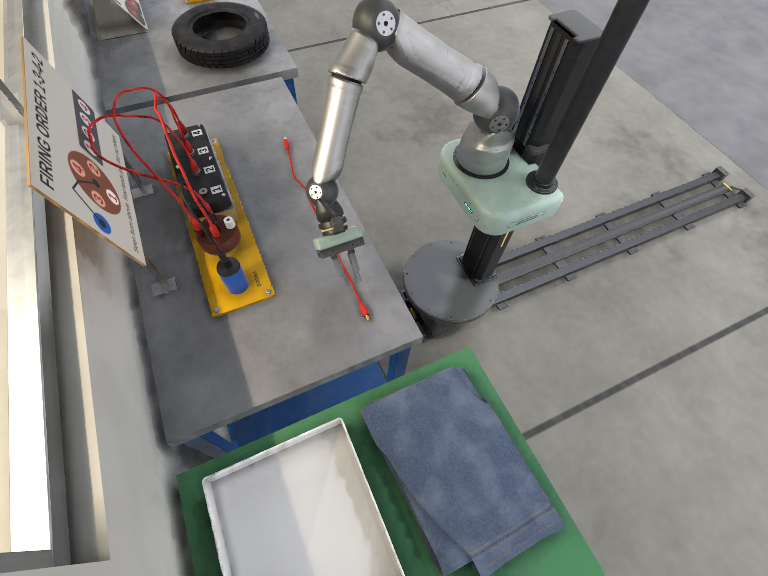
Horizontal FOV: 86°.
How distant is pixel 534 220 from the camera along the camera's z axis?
1178 millimetres

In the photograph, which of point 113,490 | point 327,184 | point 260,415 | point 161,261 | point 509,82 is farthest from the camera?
point 509,82

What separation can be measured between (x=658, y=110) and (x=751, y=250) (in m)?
1.184

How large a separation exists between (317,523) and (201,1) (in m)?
2.109

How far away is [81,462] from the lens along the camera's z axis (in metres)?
0.648

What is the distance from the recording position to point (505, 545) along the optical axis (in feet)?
2.569

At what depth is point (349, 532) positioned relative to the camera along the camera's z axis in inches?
32.50

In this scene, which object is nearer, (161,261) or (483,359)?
(161,261)

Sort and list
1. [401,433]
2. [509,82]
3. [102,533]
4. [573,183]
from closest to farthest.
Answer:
[102,533] < [401,433] < [573,183] < [509,82]

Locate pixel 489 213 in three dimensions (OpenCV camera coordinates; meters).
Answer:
(0.283, -0.200, 1.106)

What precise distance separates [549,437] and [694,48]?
3434mm

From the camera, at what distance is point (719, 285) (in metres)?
2.129

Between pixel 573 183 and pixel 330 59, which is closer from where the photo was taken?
pixel 573 183

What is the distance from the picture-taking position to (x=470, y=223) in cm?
227.6

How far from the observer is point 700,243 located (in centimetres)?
226.5

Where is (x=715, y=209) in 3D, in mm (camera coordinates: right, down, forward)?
(1882, -446, 2343)

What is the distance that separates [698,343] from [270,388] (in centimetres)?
202.2

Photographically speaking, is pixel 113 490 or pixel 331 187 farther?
pixel 331 187

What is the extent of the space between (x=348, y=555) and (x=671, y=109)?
3.392 m

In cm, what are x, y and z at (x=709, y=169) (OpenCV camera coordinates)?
(202.4, -73.7, 256.5)

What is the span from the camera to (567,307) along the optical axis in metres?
2.030

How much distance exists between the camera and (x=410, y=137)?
102.82 inches

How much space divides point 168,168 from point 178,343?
1.996ft
